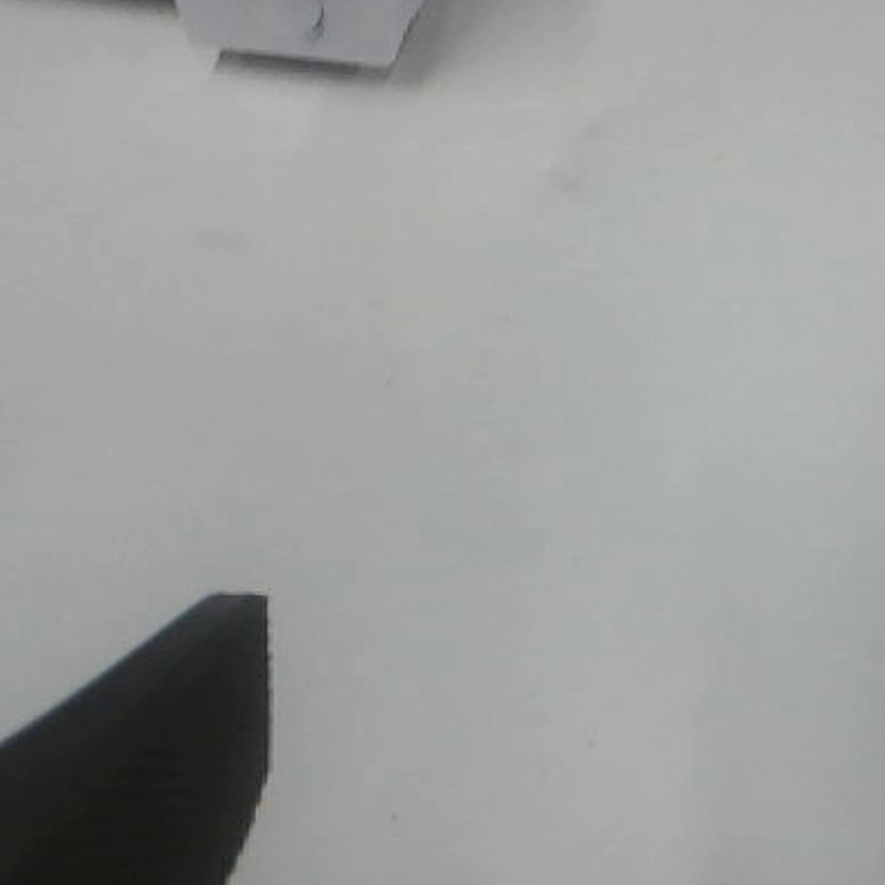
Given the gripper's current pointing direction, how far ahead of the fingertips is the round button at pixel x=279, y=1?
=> 15.7in
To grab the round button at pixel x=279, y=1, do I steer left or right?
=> left
